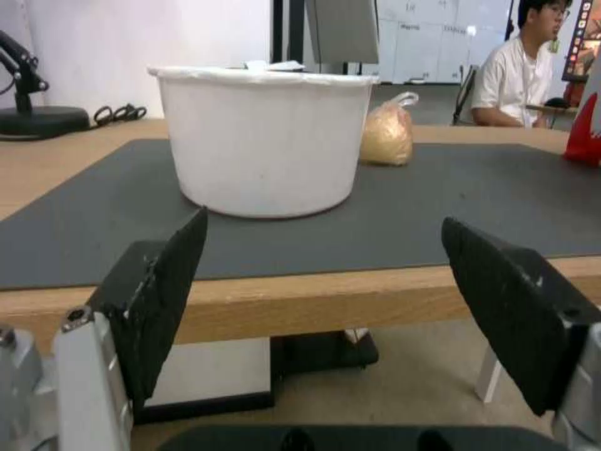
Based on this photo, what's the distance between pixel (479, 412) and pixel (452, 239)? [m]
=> Around 1.295 meters
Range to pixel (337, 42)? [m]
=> Around 1.869 meters
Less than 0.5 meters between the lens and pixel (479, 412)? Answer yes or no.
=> No
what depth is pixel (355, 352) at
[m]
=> Around 1.279 meters
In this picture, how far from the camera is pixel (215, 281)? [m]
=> Around 0.205 meters
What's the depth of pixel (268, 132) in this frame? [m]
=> Around 0.247 meters
